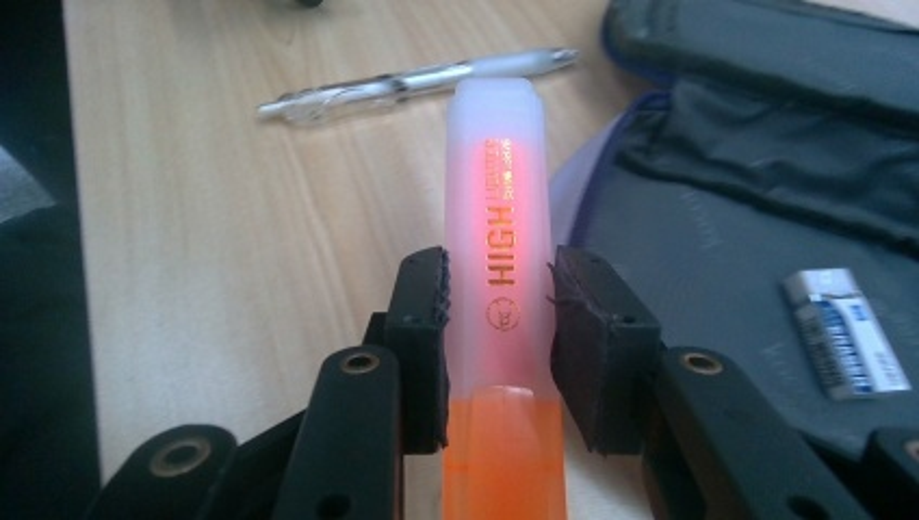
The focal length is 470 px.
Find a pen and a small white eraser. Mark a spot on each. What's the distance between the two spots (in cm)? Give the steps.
Pen: at (419, 81), depth ≈ 20.9 cm
Small white eraser: at (846, 330), depth ≈ 15.4 cm
Difference across the image ≈ 17.8 cm
Depth difference = 20.9 - 15.4 = 5.5 cm
Total distance = √(difference across the image² + depth difference²) = √(17.8² + 5.5²) = 18.6 cm
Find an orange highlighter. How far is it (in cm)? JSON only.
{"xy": [499, 261], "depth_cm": 9.6}
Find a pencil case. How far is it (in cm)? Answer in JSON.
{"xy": [761, 163], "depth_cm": 18.7}
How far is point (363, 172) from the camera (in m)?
0.198
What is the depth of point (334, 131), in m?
0.207
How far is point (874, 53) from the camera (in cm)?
19.8
